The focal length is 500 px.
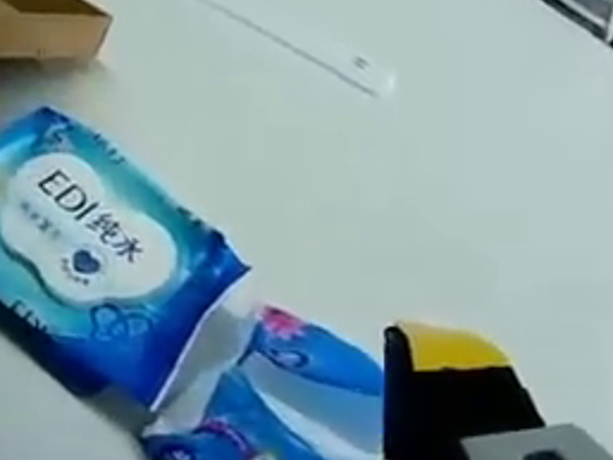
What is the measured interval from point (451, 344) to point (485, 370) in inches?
0.44

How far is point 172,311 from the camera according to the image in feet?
0.840

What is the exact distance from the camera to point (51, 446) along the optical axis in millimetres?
224

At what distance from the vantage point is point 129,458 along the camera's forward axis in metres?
0.238

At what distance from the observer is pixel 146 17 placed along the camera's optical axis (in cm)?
44.2

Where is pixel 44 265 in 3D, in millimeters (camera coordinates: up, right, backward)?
(-23, -134, -239)

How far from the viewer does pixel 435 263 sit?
386 millimetres

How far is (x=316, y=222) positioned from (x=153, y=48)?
219 millimetres

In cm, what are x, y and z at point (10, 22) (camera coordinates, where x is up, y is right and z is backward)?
(12.3, -17.4, -24.4)

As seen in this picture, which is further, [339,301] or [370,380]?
[339,301]

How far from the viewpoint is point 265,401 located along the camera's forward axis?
8.92 inches

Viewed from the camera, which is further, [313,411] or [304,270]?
[304,270]

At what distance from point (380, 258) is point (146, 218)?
175 mm

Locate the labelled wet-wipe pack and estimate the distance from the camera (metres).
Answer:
(79, 244), 0.253 metres

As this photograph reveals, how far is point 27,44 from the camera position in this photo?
0.907 feet

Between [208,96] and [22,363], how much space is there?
26.3 centimetres

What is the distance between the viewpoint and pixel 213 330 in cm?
25.1

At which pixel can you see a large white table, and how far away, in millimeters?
(389, 148), 442 millimeters

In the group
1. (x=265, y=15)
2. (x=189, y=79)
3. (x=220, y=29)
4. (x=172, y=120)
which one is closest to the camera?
(x=172, y=120)
